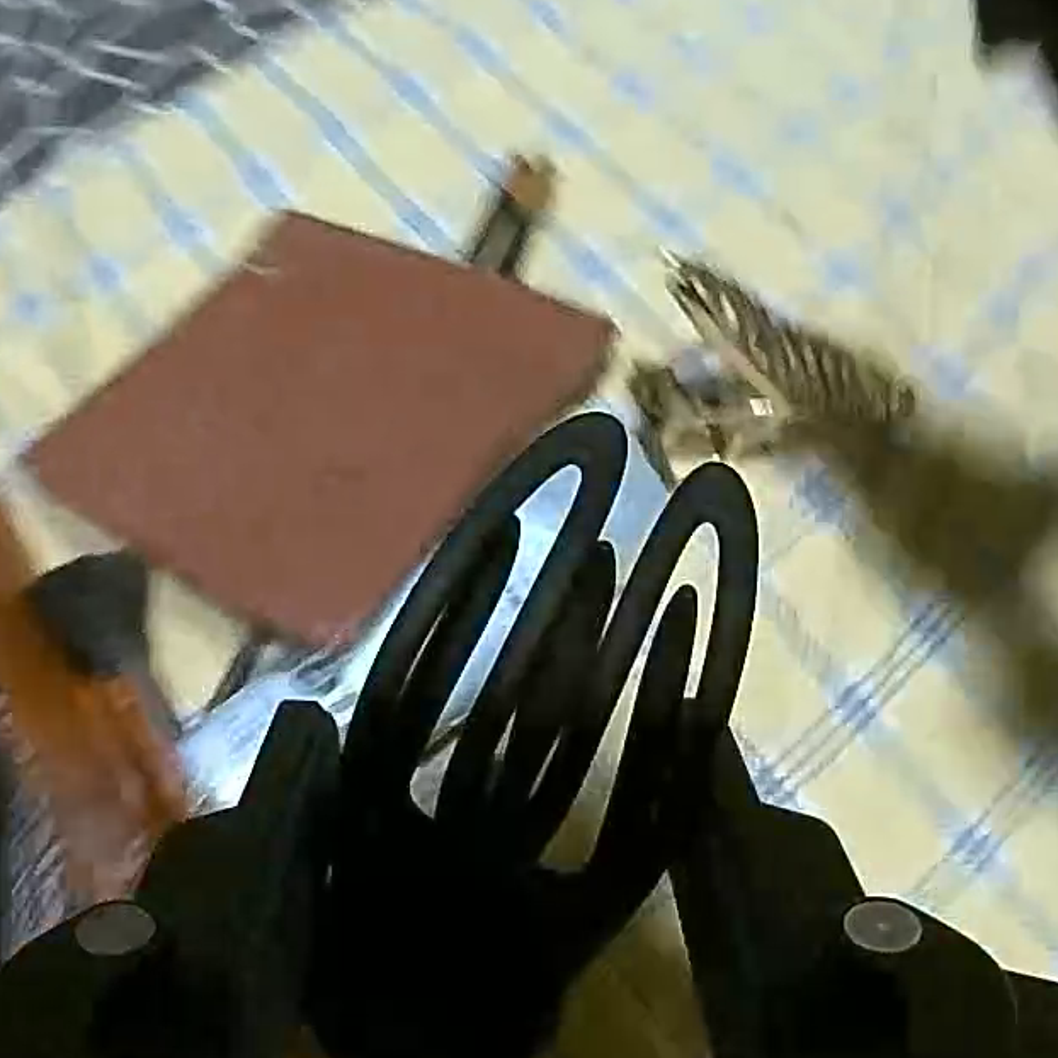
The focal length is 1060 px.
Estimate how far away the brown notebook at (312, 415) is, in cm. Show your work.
Actual span ≈ 11.7 cm
Endpoints: (165, 569), (458, 264)
Span in pixels = √((458 − 165)² + (569 − 264)²) = 423 px
Depth = focal length × actual span ÷ span in pixels = 1060 × 11.7 ÷ 423 = 29.3 cm
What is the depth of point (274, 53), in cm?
36.1
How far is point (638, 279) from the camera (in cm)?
30.9
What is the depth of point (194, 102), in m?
0.353
